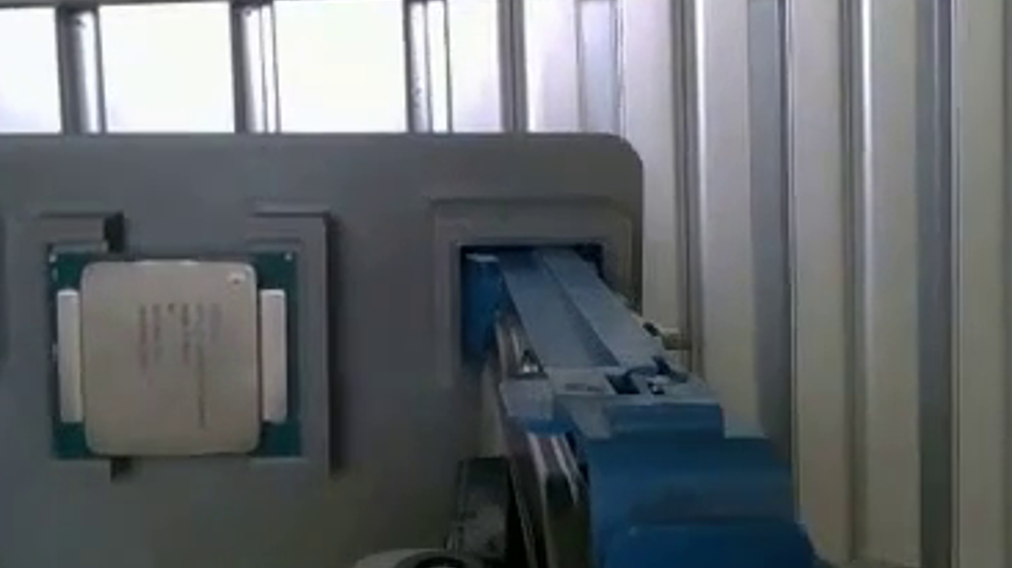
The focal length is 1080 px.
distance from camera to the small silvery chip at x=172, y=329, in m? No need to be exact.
Around 0.23m.
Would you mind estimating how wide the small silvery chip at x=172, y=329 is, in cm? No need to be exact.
I'd put it at 4cm.
